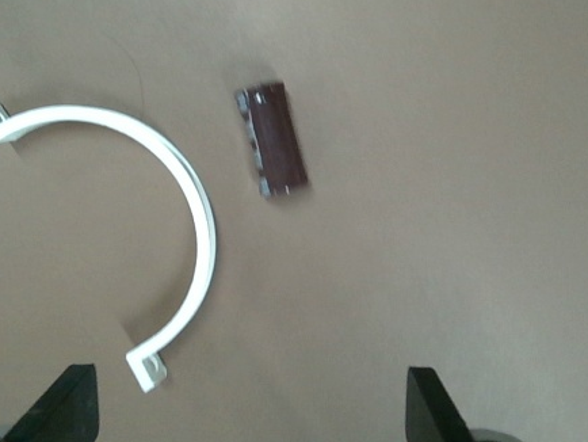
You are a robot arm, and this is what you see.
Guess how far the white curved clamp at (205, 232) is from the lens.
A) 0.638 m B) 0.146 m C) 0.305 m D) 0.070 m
C
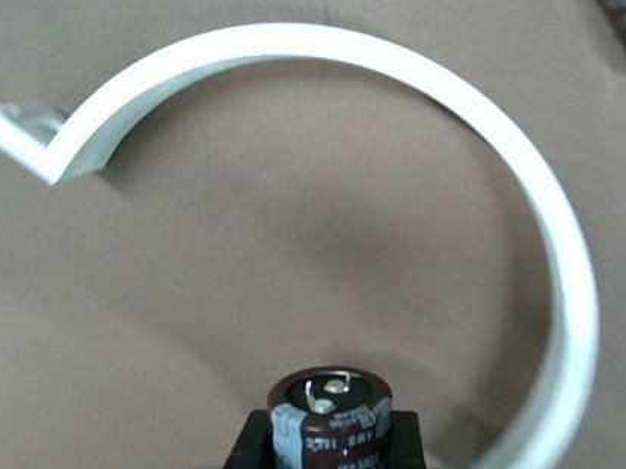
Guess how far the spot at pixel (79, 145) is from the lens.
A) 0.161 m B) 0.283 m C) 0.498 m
A
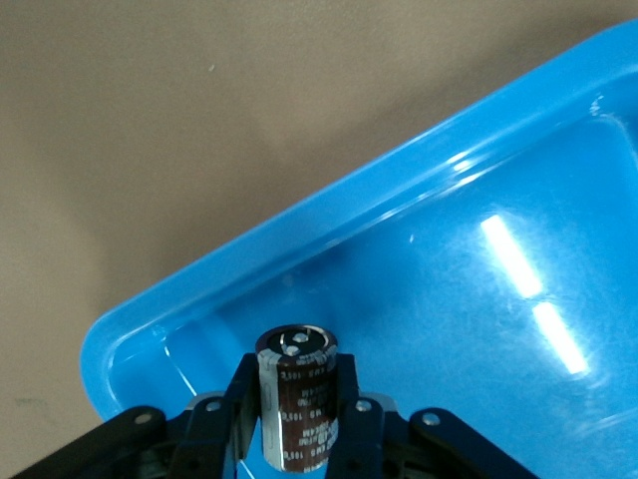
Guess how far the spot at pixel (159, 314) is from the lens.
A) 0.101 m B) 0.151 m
B
